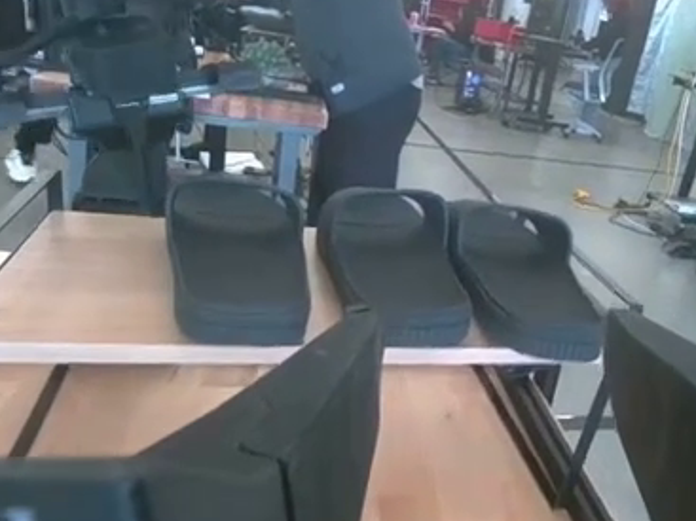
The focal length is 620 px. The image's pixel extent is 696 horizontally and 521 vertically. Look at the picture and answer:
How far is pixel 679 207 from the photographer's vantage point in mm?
3574

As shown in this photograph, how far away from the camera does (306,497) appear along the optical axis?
0.070 metres

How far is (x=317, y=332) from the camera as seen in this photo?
0.388 m

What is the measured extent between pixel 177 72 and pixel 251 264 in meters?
0.140

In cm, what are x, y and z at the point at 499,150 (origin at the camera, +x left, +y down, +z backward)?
(-120.6, -87.3, -477.1)

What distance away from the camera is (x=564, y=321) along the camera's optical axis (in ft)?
1.223

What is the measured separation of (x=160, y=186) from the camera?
48.0 cm

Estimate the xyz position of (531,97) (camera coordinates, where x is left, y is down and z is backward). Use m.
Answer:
(-1.454, -1.290, -4.707)

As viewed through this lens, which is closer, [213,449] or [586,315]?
[213,449]

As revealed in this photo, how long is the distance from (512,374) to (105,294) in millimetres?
377

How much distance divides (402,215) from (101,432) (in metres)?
0.285

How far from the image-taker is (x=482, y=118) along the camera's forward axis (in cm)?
503.9

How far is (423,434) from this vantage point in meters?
0.526

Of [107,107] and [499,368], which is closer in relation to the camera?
[107,107]

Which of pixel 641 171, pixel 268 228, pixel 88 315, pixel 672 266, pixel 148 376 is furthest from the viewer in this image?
pixel 641 171

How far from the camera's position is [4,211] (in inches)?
17.67

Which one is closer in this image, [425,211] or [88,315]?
[88,315]

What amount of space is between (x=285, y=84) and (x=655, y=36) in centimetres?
355.6

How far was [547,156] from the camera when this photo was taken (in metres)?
4.783

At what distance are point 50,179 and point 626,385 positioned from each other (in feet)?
1.584

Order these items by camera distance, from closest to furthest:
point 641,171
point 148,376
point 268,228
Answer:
point 268,228, point 148,376, point 641,171

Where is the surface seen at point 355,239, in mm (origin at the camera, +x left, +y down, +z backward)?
(-7, -15, -458)
